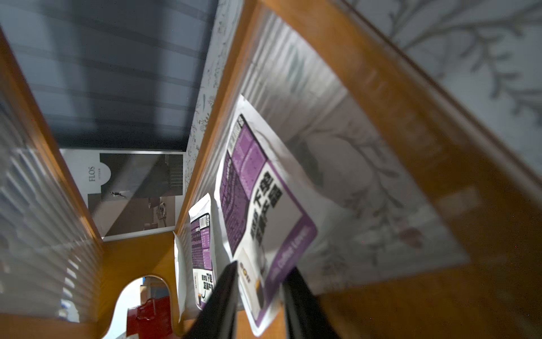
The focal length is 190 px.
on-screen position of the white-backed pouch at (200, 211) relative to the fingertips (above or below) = above
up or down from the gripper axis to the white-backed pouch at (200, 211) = down
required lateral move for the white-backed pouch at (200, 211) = left
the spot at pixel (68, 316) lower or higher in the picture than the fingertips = lower
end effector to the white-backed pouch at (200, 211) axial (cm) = 11.9
